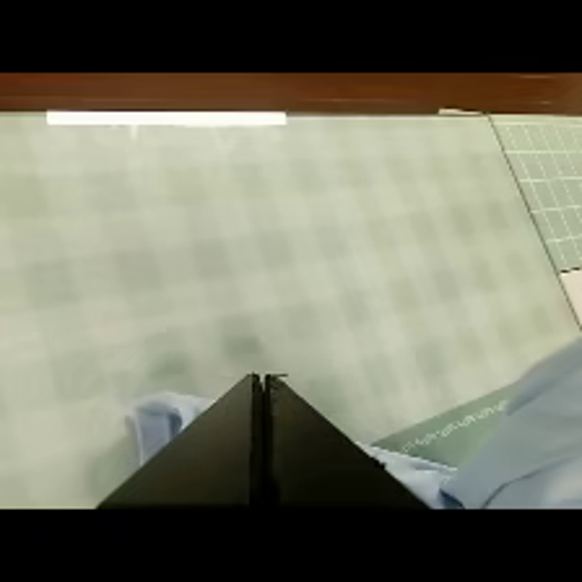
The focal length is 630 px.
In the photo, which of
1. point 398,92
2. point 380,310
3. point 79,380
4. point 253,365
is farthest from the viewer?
point 398,92

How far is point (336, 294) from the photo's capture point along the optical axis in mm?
653

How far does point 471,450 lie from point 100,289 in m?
0.44

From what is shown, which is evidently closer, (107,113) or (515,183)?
(107,113)

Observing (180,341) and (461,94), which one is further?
(461,94)

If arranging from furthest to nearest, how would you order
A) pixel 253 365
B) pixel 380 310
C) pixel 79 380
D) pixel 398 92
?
pixel 398 92 → pixel 380 310 → pixel 253 365 → pixel 79 380

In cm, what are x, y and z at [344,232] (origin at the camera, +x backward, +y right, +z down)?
(-68.8, 8.0, -7.5)

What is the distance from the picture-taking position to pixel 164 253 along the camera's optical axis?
22.15 inches

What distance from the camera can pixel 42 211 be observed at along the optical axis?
1.695ft

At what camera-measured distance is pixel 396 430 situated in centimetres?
64.1

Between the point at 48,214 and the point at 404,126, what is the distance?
0.49 metres

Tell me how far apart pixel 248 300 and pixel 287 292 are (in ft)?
0.15

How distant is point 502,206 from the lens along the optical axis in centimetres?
86.3

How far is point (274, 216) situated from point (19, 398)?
1.007ft

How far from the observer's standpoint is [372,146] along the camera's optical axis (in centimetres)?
76.1

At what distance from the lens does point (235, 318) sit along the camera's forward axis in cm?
58.0

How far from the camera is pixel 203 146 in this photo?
627 millimetres

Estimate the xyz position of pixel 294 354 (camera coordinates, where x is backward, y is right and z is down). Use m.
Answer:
(-0.603, 0.023, 0.052)

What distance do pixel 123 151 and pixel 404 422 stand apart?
0.39 meters

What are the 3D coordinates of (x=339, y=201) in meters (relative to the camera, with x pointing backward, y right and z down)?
(-0.701, 0.076, -0.112)

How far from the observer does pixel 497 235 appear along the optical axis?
83.5 cm

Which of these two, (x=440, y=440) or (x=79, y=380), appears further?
(x=440, y=440)

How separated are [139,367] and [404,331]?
0.31 meters
